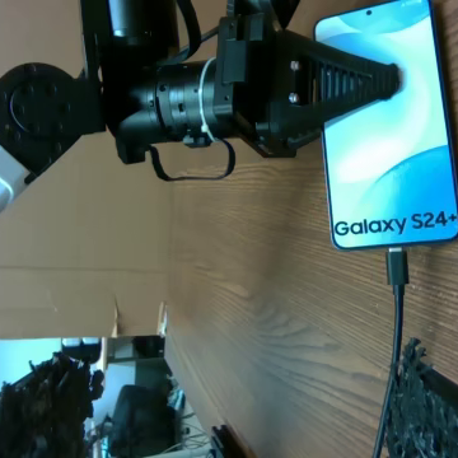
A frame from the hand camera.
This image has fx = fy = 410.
> Quick sanity check: is the phone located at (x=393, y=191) closer than 10 inches to the end effector tips?
Yep
